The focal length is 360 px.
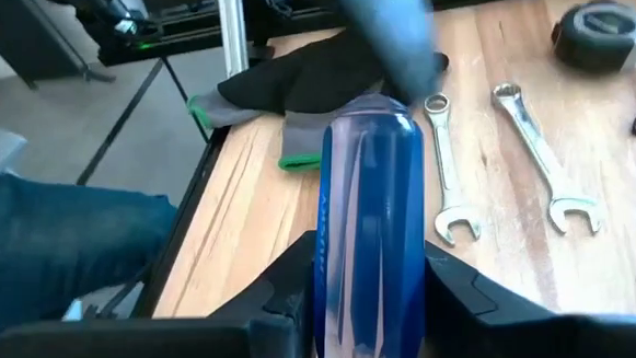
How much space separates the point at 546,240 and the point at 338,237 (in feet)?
0.675

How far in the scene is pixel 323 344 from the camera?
74mm

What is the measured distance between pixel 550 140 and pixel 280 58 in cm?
26.2

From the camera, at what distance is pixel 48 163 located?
75.04 inches

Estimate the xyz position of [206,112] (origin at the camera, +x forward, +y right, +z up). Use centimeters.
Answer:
(36.5, -11.4, 6.8)

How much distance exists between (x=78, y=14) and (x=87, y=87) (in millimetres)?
2198

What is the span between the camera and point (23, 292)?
0.579 metres

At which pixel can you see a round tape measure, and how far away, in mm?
(603, 30), 268 mm

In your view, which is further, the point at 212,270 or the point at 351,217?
the point at 212,270

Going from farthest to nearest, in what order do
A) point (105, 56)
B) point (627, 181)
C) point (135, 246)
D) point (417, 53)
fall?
1. point (135, 246)
2. point (105, 56)
3. point (627, 181)
4. point (417, 53)

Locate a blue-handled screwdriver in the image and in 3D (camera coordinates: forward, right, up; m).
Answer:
(369, 227), at (0.069, 0.010, -0.010)

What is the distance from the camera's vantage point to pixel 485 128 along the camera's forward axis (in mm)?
284

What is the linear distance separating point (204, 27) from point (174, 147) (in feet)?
4.180

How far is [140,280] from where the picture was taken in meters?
0.291

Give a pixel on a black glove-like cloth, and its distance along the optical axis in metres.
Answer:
(297, 90), 0.315 metres

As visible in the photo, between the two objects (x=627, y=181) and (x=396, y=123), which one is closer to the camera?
(x=396, y=123)

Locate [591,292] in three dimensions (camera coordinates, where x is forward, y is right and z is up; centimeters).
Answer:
(19.5, 15.6, -6.5)

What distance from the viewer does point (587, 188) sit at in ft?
0.758

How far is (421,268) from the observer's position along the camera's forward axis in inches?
2.89

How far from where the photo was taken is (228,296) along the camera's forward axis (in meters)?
0.260
